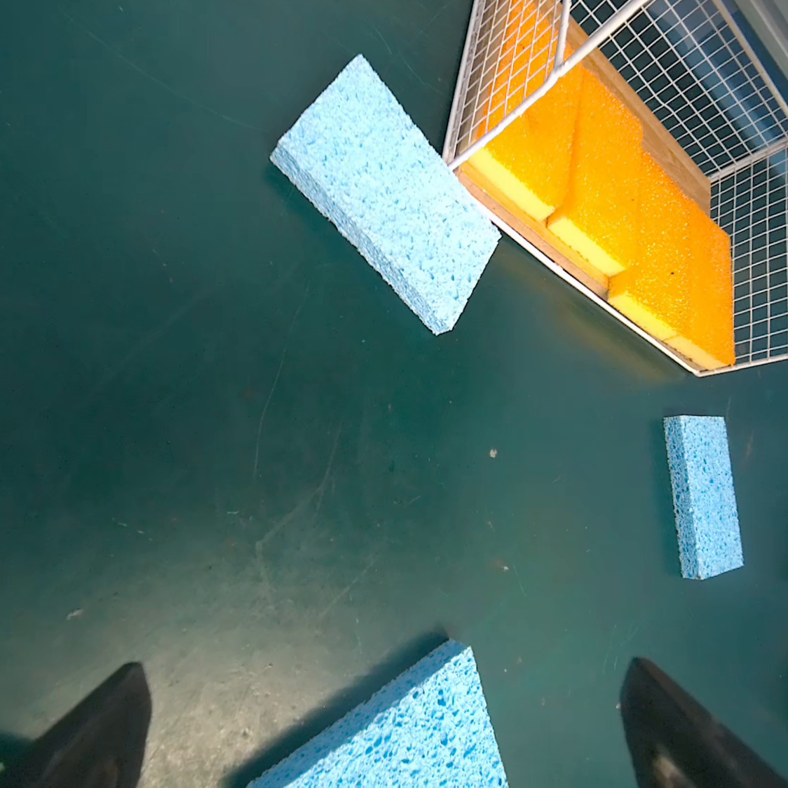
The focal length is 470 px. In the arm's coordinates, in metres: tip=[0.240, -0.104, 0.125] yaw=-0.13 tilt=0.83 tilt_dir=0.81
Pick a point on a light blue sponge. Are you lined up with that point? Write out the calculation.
Light blue sponge: pixel (354, 152)
Spot straight below the gripper: (233, 572)
Offset right in the picture ≈ 0.043 m
Offset up in the picture ≈ 0.179 m
Picture right, in the arm's axes = (cos(yaw), sin(yaw)) = (cos(-0.13), sin(-0.13)) = (0.992, -0.130)
Picture up, in the arm's axes = (-sin(yaw), cos(yaw)) = (0.130, 0.992)
Move = offset right · picture right + offset up · picture up = 0.043 · (0.992, -0.130) + 0.179 · (0.130, 0.992) = (0.066, 0.172) m
Goal = tip + move = (0.240, -0.104) + (0.066, 0.172) = (0.306, 0.068) m
Distance to move = √(0.066² + 0.172²) = 0.184 m
Lined up (within 0.02 m)? 0.184 ≥ 0.02, so no
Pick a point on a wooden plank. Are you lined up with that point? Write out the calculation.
Wooden plank: pixel (531, 231)
Spot straight below the gripper: (233, 572)
Offset right in the picture ≈ 0.168 m
Offset up in the picture ≈ 0.174 m
Picture right, in the arm's axes = (cos(yaw), sin(yaw)) = (cos(-0.13), sin(-0.13)) = (0.992, -0.130)
Picture up, in the arm's axes = (-sin(yaw), cos(yaw)) = (0.130, 0.992)
Move = offset right · picture right + offset up · picture up = 0.168 · (0.992, -0.130) + 0.174 · (0.130, 0.992) = (0.189, 0.151) m
Goal = tip + move = (0.240, -0.104) + (0.189, 0.151) = (0.429, 0.047) m
Distance to move = √(0.189² + 0.151²) = 0.242 m
Lined up (within 0.02 m)? 0.242 ≥ 0.02, so no
